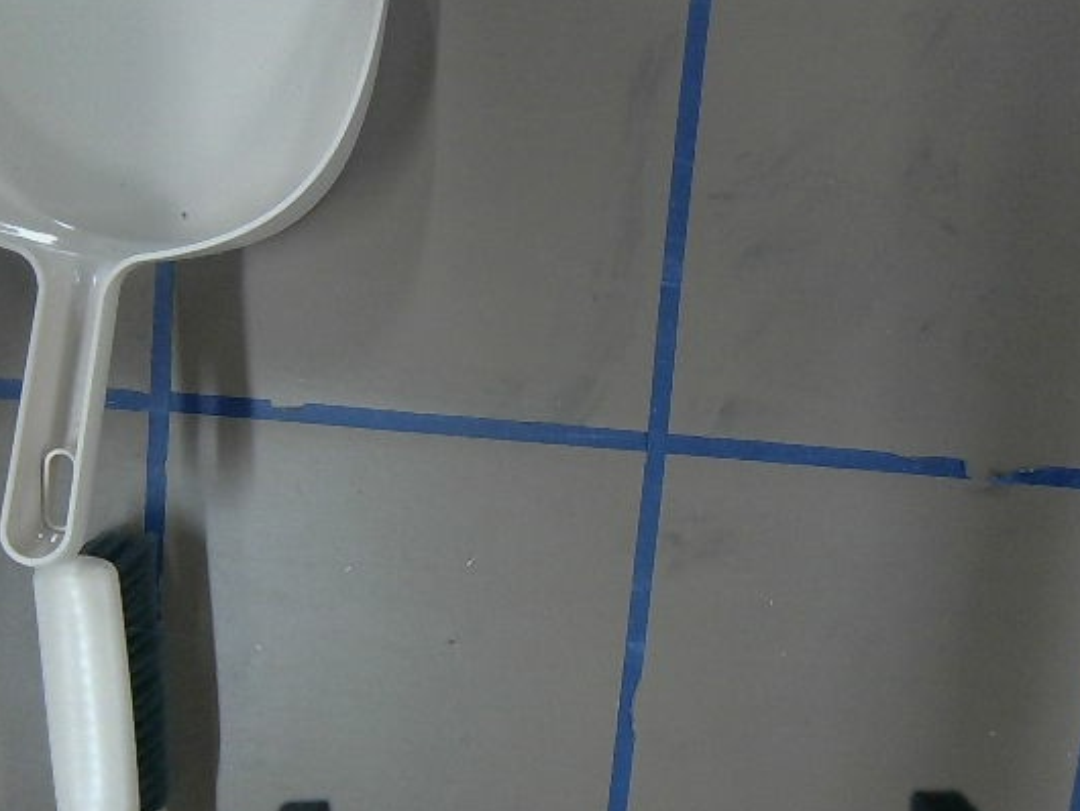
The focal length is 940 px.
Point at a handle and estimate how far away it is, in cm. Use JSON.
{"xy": [62, 404], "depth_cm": 39.8}
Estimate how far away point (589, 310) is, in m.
0.461
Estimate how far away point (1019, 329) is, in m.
0.462
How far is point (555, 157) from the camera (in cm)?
45.2
